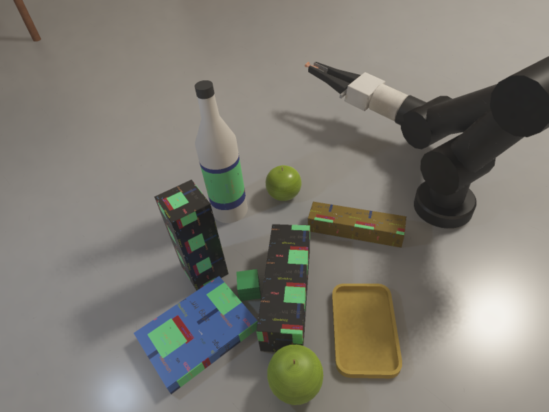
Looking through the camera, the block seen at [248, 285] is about 73 cm away.
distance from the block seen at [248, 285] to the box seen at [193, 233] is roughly 14 cm
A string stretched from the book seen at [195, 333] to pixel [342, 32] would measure 116 cm.
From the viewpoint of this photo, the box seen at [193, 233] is 67 cm away.
